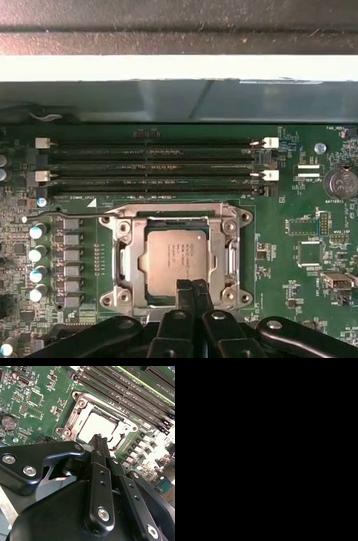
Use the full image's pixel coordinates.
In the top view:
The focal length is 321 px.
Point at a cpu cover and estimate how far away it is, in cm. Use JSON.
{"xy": [126, 255], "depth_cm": 20.8}
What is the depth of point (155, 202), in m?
0.214
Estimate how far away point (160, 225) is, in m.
0.211
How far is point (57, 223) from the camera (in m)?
0.213
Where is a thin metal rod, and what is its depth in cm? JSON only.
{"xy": [84, 216], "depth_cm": 19.4}
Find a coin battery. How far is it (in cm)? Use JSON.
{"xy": [340, 183], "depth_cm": 21.4}
